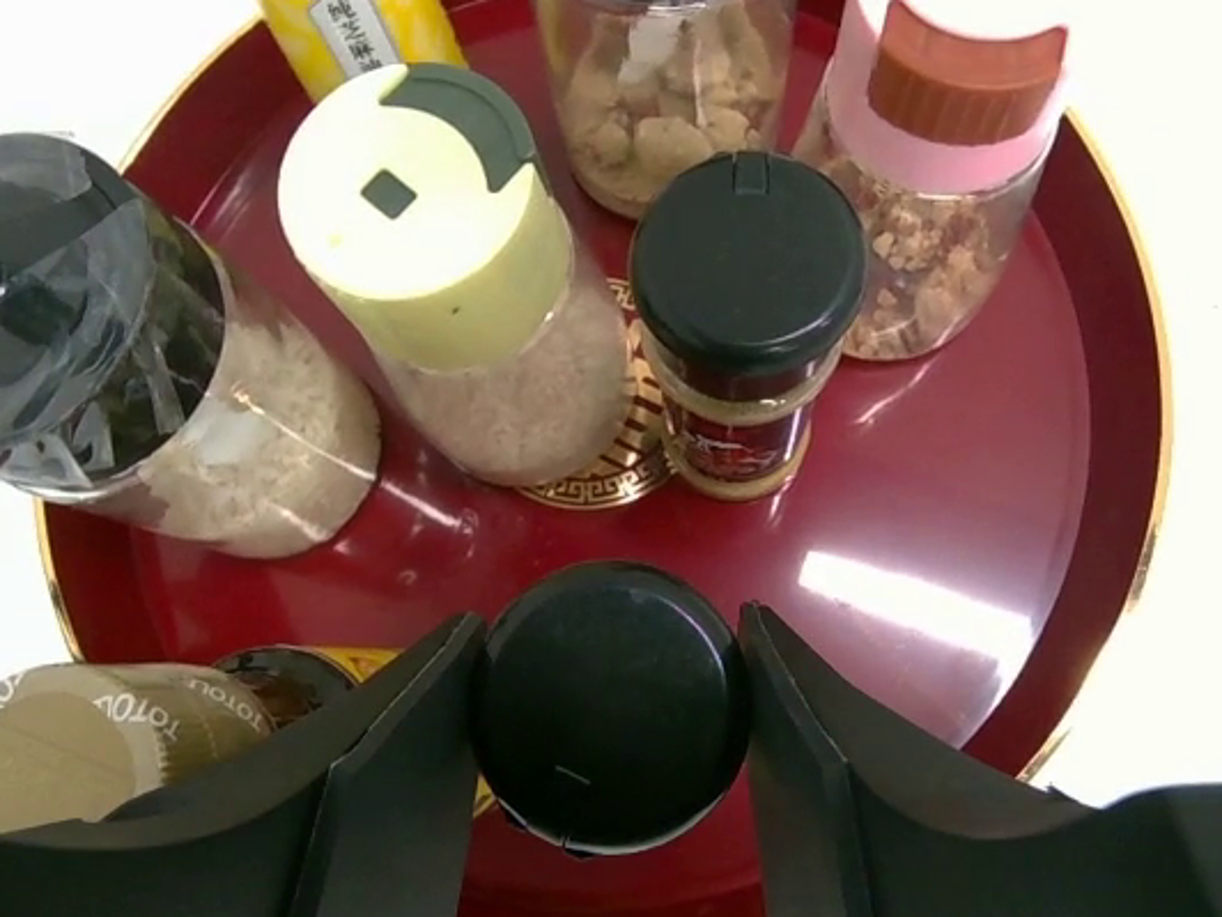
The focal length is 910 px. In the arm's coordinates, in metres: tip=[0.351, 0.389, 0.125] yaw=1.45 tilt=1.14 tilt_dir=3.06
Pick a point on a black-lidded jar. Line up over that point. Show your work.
Black-lidded jar: at (747, 263)
Where the gripper would land: (612, 630)
Gap right in the image ≈ 0.025 m
Gap up in the image ≈ 0.059 m
Image right, in the arm's axes = (cos(yaw), sin(yaw)) = (cos(1.45), sin(1.45)) = (0.121, 0.993)
Image up, in the arm's axes = (-sin(yaw), cos(yaw)) = (-0.993, 0.121)
Move = gap right × image right + gap up × image up = 0.025 × (0.121, 0.993) + 0.059 × (-0.993, 0.121) = (-0.056, 0.032) m
Target = tip + move = (0.351, 0.389) + (-0.056, 0.032) = (0.295, 0.421) m
Length of the move = √((-0.056)² + 0.032²) = 0.064 m
Lined up before moving (within 0.02 m)? 0.064 ≥ 0.02, so no
